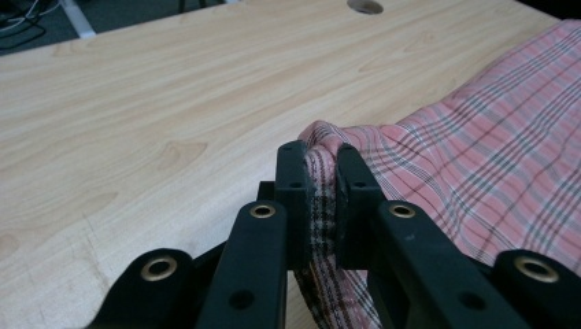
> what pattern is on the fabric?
It has a plaid pattern of crossing stripes.
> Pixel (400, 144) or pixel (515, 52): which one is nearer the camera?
pixel (400, 144)
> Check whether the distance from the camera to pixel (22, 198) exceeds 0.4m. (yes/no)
no
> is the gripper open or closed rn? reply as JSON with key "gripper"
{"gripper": "closed"}
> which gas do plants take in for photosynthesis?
Plants take in carbon dioxide.
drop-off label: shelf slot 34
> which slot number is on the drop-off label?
The label says slot 34.
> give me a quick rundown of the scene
A black gripper is over a light wood-look table, with a piece of pinkish checked fabric between its fingers. The fabric spreads off to the right side of the table. Some cables and a dark floor are visible past the table at the top left.
